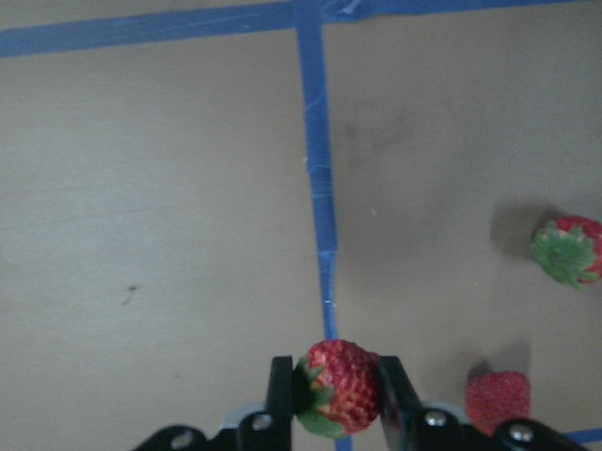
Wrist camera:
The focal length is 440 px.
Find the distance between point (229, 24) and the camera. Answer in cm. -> Its depth is about 17.1 cm.
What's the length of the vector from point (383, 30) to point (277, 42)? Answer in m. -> Roughly 0.043 m in a straight line.
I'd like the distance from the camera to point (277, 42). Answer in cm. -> Around 17.4 cm.
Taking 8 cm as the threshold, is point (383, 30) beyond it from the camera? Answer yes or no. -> Yes.
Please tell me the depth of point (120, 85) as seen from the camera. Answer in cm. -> Roughly 17.5 cm.
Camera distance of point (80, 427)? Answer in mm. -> 229 mm.
